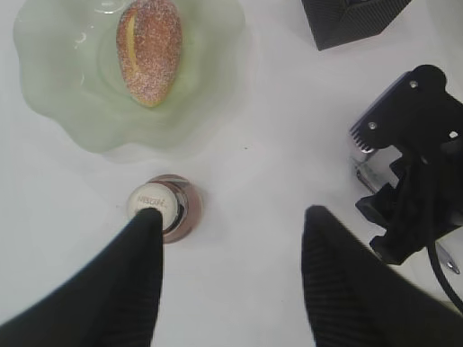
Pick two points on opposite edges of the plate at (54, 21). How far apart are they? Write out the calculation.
Actual size ≈ 21.4 cm
Opposite edges: (16, 49), (242, 35)
Size in the image = √((242 - 16)² + (49 - 35)²) = 226 px
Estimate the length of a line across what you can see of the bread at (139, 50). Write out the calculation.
Actual size ≈ 6.0 cm
Opposite edges: (117, 50), (181, 50)
Size in the image = 181 - 117 = 64 px
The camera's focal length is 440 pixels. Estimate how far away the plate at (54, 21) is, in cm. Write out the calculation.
Distance = focal length · actual size / size in the image = 440 · 21.4 / 226 = 41.7 cm
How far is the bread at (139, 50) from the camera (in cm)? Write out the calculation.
Distance = focal length · actual size / size in the image = 440 · 6.0 / 64 = 41.2 cm
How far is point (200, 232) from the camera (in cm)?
44.3
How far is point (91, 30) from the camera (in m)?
0.48
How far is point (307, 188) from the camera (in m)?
0.45
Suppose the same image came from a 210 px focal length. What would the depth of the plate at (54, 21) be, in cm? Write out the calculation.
Distance = focal length · actual size / size in the image = 210 · 21.4 / 226 = 19.9 cm
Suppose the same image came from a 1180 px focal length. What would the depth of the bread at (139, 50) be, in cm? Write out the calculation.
Distance = focal length · actual size / size in the image = 1180 · 6.0 / 64 = 110.6 cm
